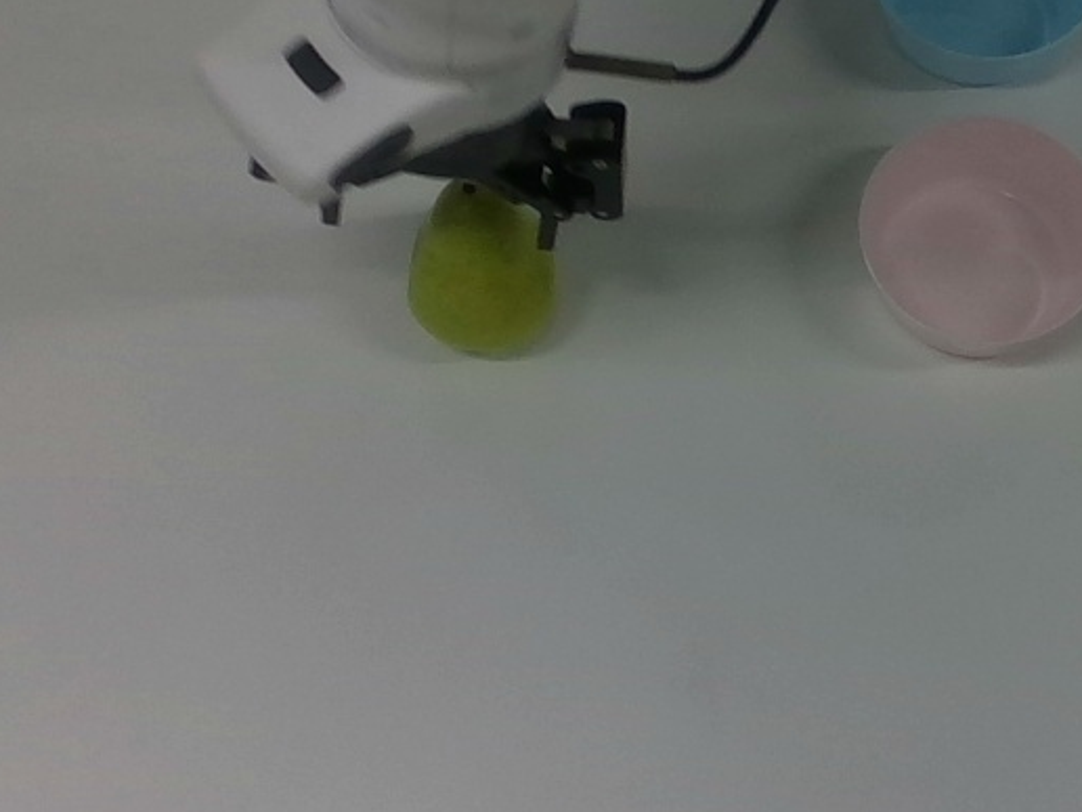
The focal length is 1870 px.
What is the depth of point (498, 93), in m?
0.638
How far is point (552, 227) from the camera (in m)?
0.804
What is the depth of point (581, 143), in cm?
74.5
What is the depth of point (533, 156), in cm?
74.4
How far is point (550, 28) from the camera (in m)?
0.621
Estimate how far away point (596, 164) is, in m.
0.742
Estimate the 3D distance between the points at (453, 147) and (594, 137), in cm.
7.6
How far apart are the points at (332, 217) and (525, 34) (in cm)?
23.3
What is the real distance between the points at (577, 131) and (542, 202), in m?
0.043
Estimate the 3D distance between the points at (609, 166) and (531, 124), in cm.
4.7
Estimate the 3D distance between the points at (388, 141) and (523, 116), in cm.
7.4
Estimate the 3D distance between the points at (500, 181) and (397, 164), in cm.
6.1
